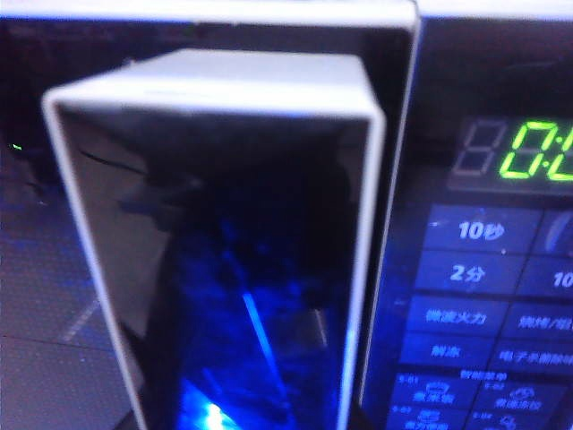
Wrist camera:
[INFO] camera-to-point at [433, 296] distance: 0.117 meters
[INFO] the point at [424, 206] camera depth: 0.103 meters
[INFO] farther object (the point at [526, 72] | the point at [471, 396]): the point at [471, 396]
[INFO] camera range to the point at [476, 41]: 0.083 meters
[INFO] the point at [538, 110] camera depth: 0.088 meters
[INFO] depth of the point at [462, 97]: 0.088 meters
